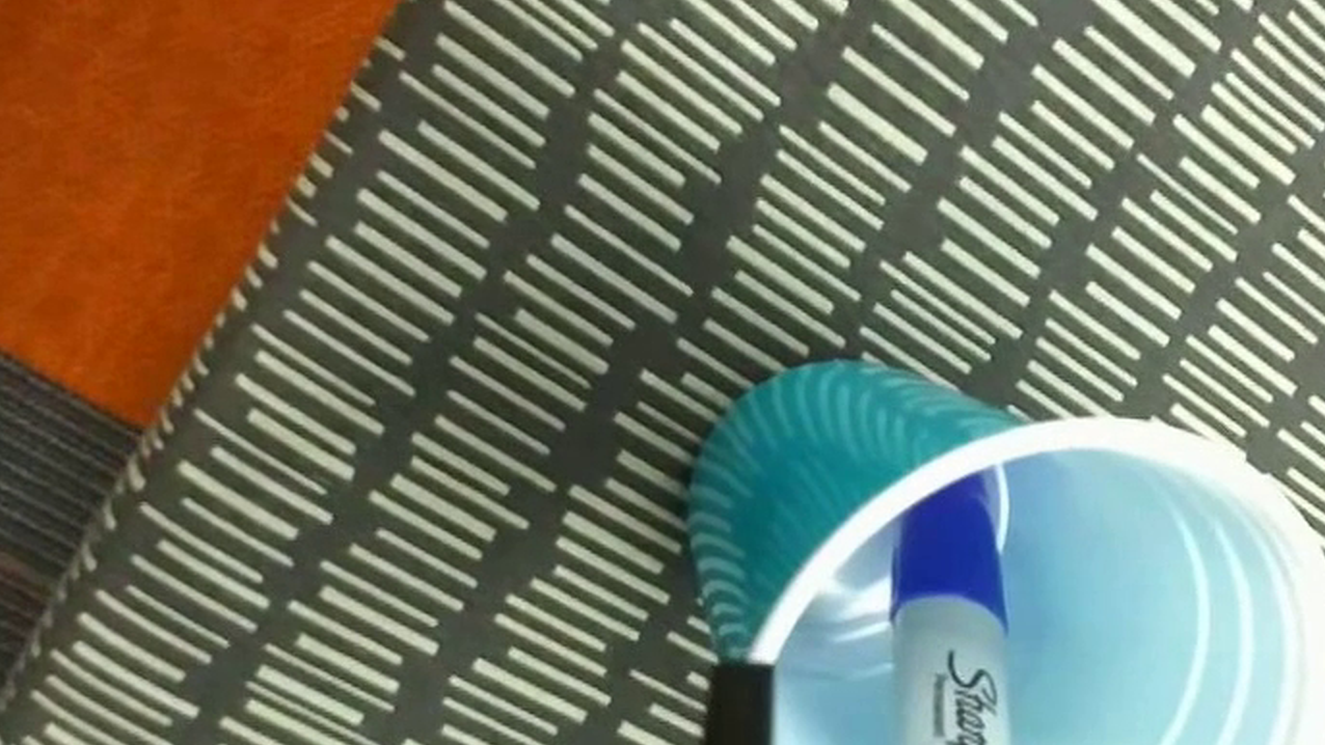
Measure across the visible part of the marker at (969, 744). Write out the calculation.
Physical span ≈ 1.8 cm
Edges: (901, 744), (1009, 744)
Span in pixels = 1009 − 901 = 108 px
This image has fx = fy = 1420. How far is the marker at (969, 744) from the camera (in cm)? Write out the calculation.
Depth = focal length × physical span ÷ span in pixels = 1420 × 1.8 ÷ 108 = 23.7 cm
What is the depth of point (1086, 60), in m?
0.29
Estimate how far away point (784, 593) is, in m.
0.19
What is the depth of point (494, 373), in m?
0.28
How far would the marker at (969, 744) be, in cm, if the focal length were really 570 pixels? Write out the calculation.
Depth = focal length × physical span ÷ span in pixels = 570 × 1.8 ÷ 108 = 9.5 cm
